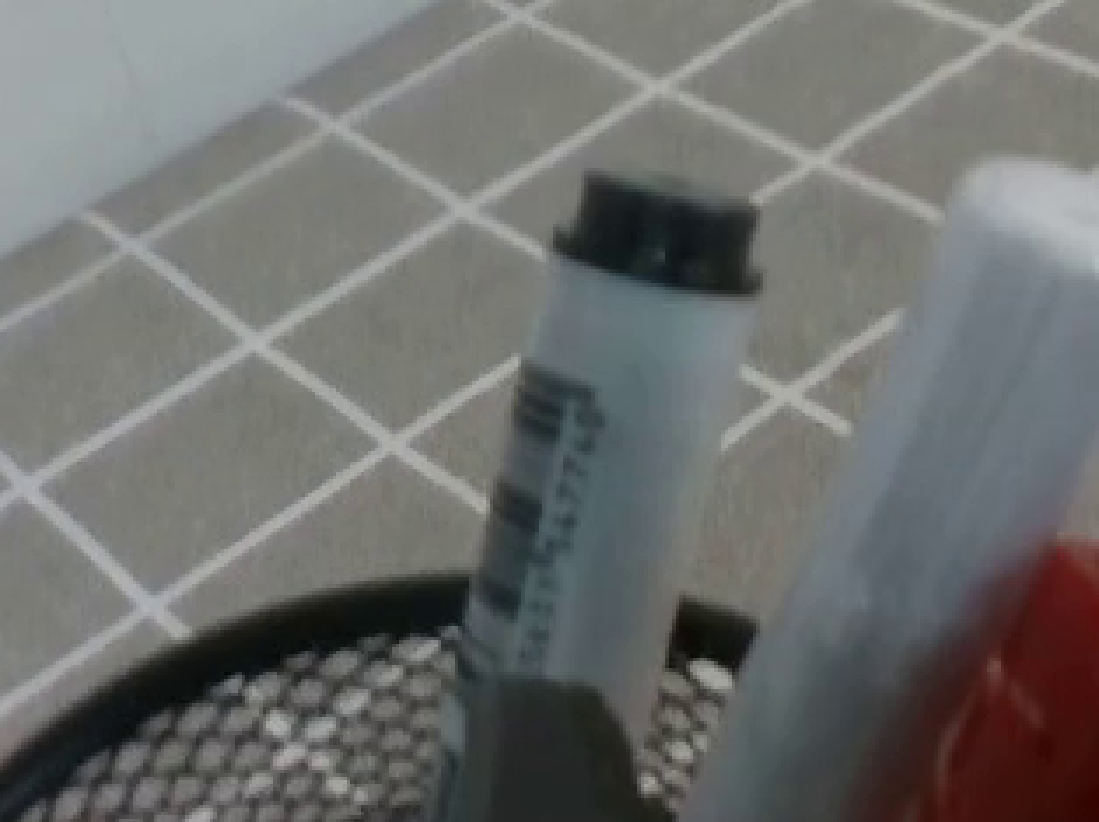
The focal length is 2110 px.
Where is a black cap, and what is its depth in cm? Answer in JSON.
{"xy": [673, 232], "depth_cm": 14.3}
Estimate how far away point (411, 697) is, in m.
0.182
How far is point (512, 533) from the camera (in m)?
0.152
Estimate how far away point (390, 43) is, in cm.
42.5
